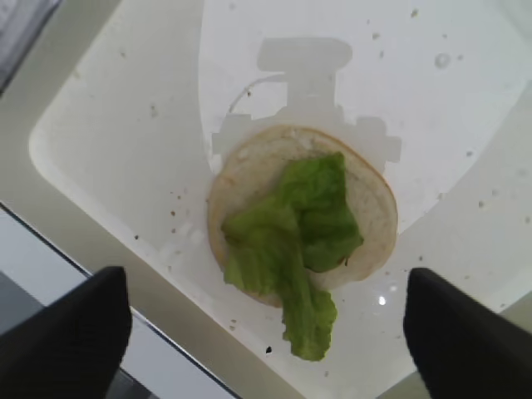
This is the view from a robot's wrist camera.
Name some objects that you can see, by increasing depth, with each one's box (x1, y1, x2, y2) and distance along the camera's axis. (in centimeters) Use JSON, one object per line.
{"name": "green lettuce leaf", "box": [222, 154, 363, 361], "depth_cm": 17.9}
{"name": "round flatbread", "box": [208, 126, 398, 290], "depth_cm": 18.6}

